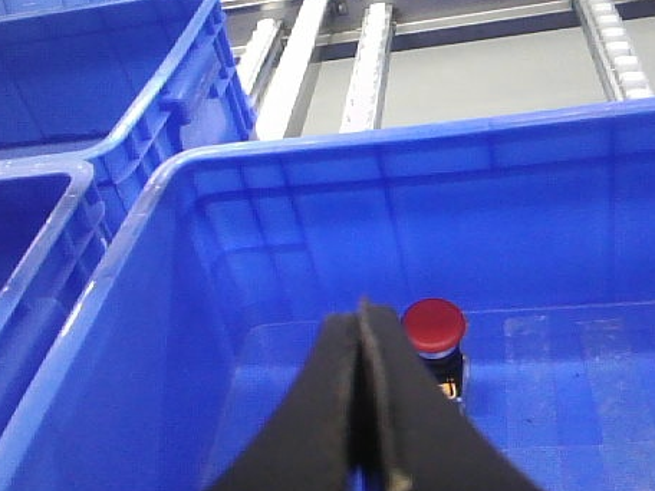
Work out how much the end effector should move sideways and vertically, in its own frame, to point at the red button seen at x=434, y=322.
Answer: Right: 48 millimeters, down: 163 millimeters
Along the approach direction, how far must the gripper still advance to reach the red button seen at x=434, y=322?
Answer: Approximately 267 millimeters
